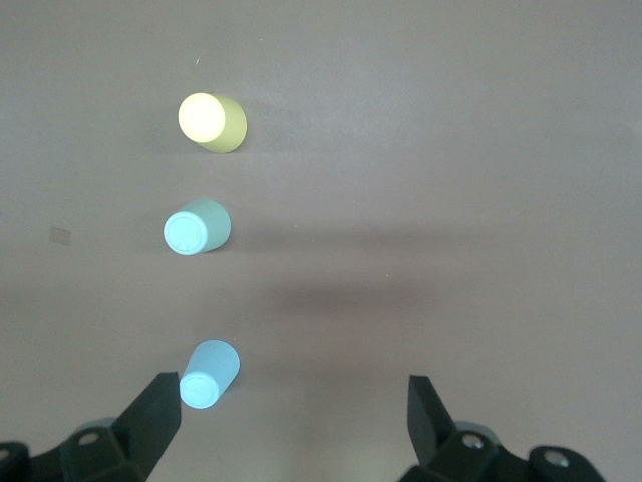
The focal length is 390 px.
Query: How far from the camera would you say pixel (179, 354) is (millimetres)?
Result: Approx. 610 mm
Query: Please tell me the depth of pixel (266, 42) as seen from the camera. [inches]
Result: Approx. 20.5 in
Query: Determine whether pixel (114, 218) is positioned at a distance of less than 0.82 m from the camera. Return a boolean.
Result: True
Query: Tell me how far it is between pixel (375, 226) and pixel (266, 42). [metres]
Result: Approx. 0.293 m
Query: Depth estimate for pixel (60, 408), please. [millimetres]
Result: Approx. 631 mm
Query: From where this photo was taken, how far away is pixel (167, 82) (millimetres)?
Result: Approx. 531 mm
